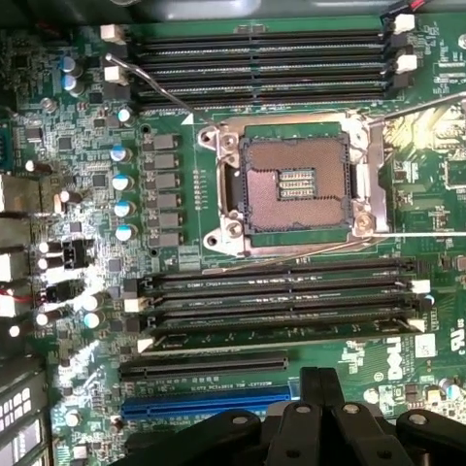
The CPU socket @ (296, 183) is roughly 0.085 meters across.
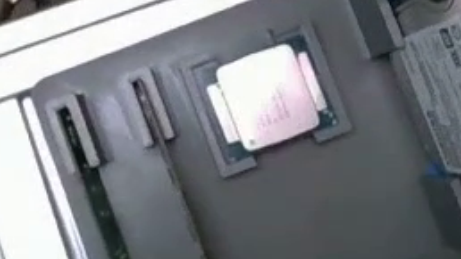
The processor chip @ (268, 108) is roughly 0.048 meters across.
